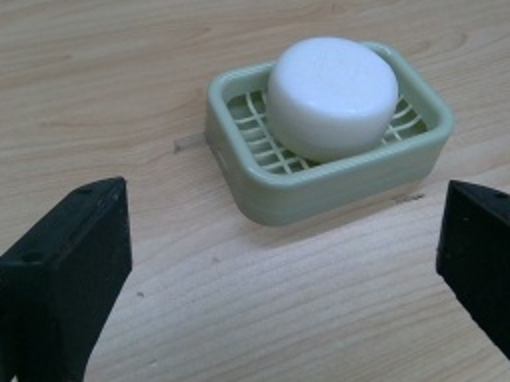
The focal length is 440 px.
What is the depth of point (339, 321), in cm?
19.7
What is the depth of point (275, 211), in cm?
21.4
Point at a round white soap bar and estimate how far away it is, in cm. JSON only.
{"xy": [333, 95], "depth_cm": 20.7}
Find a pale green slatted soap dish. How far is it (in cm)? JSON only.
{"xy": [339, 185], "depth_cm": 21.4}
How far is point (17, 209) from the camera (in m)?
0.221
